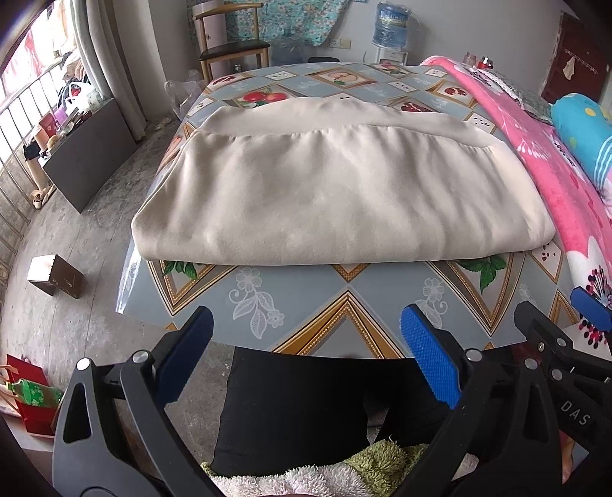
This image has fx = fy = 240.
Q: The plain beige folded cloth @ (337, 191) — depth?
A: 8.2 in
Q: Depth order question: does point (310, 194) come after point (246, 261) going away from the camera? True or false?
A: true
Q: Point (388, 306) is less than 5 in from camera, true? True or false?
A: false
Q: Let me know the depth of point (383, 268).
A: 7.6 in
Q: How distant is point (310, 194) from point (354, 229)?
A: 2.2 in
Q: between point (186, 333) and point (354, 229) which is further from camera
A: point (354, 229)
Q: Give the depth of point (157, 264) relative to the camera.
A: 7.7 in
